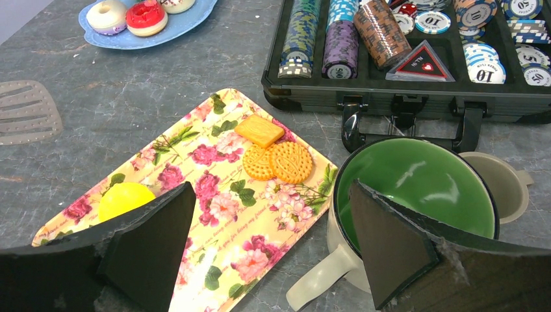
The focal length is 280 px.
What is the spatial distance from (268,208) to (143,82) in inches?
11.37

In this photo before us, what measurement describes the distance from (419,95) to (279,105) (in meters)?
0.157

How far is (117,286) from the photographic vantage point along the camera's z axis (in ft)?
0.251

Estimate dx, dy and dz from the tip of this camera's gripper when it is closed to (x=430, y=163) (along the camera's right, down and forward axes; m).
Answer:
(0.119, -0.012, 0.060)

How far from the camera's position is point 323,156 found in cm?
30.9

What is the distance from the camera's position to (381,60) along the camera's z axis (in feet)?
1.017

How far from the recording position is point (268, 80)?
0.329 meters

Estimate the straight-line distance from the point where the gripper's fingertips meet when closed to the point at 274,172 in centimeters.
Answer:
14.9

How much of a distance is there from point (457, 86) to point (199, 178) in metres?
0.298

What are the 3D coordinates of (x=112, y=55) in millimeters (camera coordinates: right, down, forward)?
(-274, -172, 473)

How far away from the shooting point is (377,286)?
11.0 centimetres

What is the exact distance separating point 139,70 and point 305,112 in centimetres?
28.1

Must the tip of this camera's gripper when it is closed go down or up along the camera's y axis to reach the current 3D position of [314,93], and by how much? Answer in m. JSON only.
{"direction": "up", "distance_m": 0.089}

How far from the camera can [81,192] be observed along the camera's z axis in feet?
1.137

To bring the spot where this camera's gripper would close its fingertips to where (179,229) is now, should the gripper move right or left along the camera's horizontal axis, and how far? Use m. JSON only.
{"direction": "left", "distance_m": 0.041}

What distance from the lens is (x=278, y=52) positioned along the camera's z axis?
13.74 inches

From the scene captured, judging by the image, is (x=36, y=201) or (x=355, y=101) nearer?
(x=355, y=101)

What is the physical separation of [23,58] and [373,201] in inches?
25.88

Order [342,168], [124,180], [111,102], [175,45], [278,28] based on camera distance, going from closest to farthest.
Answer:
[342,168] < [124,180] < [278,28] < [111,102] < [175,45]

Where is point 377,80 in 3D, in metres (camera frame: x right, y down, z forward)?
(0.113, -0.083, 0.307)

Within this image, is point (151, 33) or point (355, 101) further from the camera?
point (151, 33)

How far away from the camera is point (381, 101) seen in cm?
31.0

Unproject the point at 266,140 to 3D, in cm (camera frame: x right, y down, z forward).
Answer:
(-0.8, -1.9, 32.0)

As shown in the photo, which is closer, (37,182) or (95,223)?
(95,223)

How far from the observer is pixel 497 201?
0.249 metres

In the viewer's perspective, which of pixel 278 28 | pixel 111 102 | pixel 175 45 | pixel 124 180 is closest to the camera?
pixel 124 180

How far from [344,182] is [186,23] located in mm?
422
